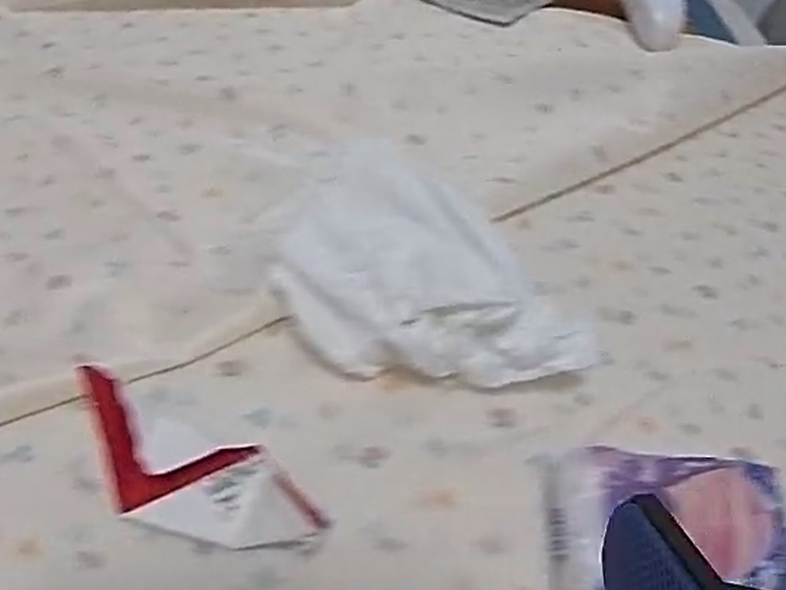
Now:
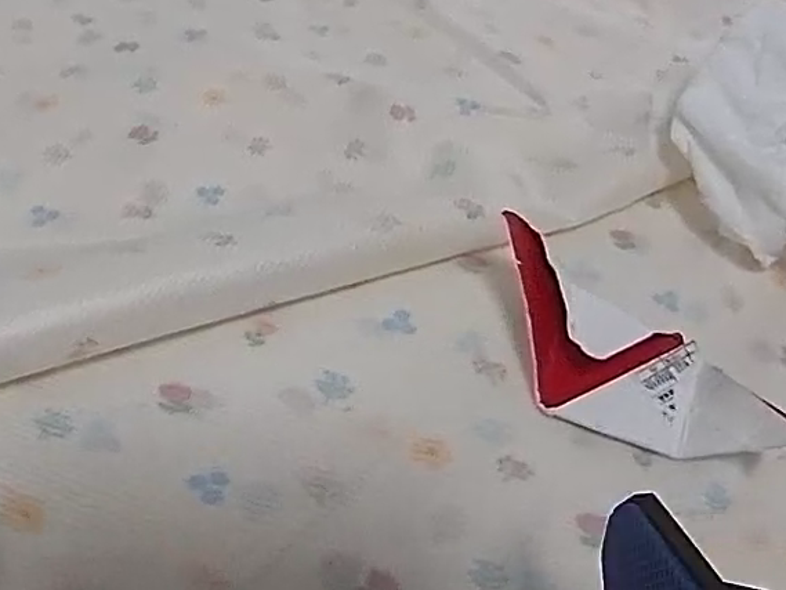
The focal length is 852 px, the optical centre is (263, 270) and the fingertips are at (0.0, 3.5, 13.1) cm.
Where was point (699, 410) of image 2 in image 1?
[256, 508]
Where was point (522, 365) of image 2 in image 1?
[108, 481]
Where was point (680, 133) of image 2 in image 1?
[278, 272]
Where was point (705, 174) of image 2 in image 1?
[299, 305]
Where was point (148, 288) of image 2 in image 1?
out of view
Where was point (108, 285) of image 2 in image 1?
out of view
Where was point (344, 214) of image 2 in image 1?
out of view
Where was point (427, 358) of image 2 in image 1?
[36, 479]
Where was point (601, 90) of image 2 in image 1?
[247, 234]
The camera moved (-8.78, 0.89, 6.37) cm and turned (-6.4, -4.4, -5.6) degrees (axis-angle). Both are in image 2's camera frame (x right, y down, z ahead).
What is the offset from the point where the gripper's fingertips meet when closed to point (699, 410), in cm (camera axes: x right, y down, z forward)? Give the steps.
In image 1: (256, 508)
Lens distortion: too large to triangulate
Depth ≈ 17.6 cm
Right of the camera ≈ 10.1 cm
Down from the camera ≈ 3.2 cm
Offset = (right, down, depth) - fingertips = (10.1, 3.2, 17.6) - (0.0, 3.5, 13.1) = (10.1, -0.3, 4.5) cm
Between the fingers? no
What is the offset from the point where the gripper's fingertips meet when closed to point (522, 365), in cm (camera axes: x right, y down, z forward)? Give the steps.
In image 1: (108, 481)
Lens distortion: small
Corrected for the turn = (108, 481) rotated by (6.4, 4.4, 5.6) degrees = (163, 368)
Disparity in x = 163 - 522 = -359 px
Pixels from centre = 163 - 263 = -100 px
Depth = (focal length · move right - pixels from centre · move ahead) / disparity = (852 · (-8.78) - (-100) · 6.37) / (-359) = (-7480.56 - (-637)) / (-359) = -6843.56 / (-359) = 19.1 cm
Right of the camera ≈ 6.0 cm
Down from the camera ≈ 2.2 cm
Offset = (right, down, depth) - fingertips = (6.0, 2.2, 19.1) - (0.0, 3.5, 13.1) = (6.0, -1.3, 6.0) cm
Between the fingers? no
